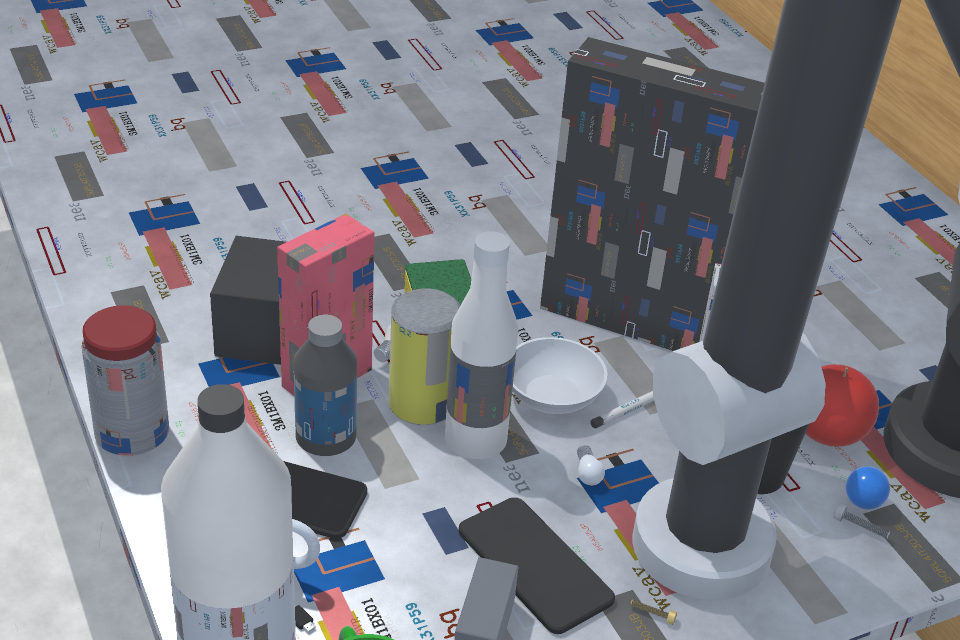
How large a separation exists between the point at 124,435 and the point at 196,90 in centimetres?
67.8

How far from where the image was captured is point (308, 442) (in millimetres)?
1332

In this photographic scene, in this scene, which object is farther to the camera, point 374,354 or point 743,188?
point 374,354

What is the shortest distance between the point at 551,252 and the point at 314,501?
380 mm

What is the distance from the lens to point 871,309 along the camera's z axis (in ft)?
5.145

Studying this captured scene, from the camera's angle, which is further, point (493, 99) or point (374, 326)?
point (493, 99)

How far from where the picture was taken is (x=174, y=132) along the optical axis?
1.762 m

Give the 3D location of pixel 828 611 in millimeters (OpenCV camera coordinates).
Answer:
(300, 251, 1229)

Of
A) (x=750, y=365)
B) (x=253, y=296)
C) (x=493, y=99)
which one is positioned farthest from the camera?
(x=493, y=99)

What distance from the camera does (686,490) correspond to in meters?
1.201

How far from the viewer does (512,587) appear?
1.169 meters

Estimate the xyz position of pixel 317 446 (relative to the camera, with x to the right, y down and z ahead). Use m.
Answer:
(-0.151, 0.118, 1.331)

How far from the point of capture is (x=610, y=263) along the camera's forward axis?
145.9 cm

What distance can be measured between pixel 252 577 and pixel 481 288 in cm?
36.5

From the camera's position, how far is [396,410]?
4.515ft

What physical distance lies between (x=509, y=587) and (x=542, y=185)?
26.50 inches

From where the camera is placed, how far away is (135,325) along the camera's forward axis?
1.264 metres

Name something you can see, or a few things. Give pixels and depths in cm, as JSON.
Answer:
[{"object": "ball", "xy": [867, 488], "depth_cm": 130.2}, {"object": "box", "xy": [644, 190], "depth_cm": 139.2}]
